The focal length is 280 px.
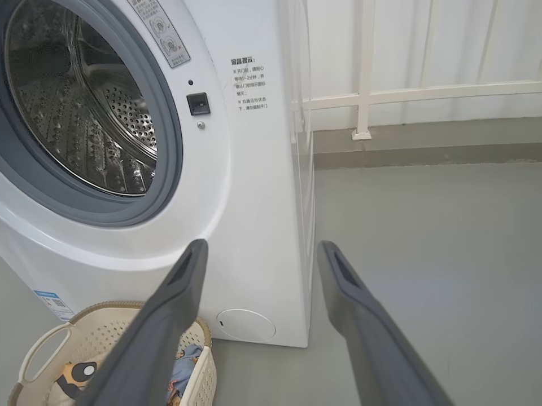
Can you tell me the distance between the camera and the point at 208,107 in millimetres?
282

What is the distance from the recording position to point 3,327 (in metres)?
0.619

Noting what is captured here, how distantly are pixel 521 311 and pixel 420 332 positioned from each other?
0.662 feet

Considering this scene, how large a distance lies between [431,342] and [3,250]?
805 millimetres

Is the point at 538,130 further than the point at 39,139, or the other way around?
the point at 538,130

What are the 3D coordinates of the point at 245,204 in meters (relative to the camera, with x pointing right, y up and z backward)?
(-0.031, -0.002, -0.330)

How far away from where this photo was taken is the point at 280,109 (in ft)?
0.850

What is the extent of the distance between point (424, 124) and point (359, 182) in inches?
17.56

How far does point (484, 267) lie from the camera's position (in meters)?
0.643

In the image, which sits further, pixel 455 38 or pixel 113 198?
pixel 455 38

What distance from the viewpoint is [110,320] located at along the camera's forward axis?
1.661ft

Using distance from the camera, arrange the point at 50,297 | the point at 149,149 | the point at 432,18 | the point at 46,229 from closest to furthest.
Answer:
the point at 46,229
the point at 50,297
the point at 149,149
the point at 432,18

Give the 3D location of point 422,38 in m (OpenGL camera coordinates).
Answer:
(0.509, 0.558, -0.961)

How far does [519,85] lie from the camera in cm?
96.2

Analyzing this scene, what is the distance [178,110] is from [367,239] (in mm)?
621

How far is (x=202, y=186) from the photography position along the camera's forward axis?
344mm

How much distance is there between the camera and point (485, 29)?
0.912 metres

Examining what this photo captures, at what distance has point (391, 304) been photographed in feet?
1.931

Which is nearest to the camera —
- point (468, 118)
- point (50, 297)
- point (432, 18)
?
point (50, 297)

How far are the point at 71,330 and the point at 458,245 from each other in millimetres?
851

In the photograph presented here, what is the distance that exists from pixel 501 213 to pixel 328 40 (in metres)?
0.763

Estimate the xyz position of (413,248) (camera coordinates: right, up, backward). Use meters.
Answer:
(0.351, -0.114, -0.716)

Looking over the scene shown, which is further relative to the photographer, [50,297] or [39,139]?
[50,297]
